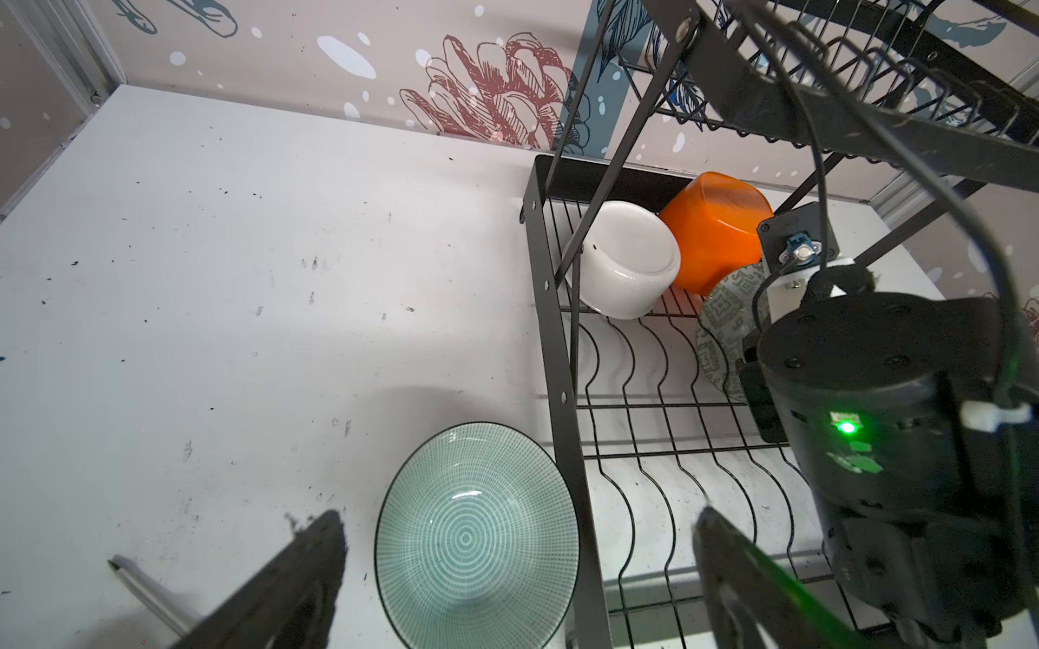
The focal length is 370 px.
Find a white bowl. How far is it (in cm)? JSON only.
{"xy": [629, 255], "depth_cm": 33.0}
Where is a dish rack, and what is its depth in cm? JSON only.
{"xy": [658, 447], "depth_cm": 32.2}
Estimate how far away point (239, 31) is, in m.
0.411
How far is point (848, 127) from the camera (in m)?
0.144
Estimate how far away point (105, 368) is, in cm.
26.0
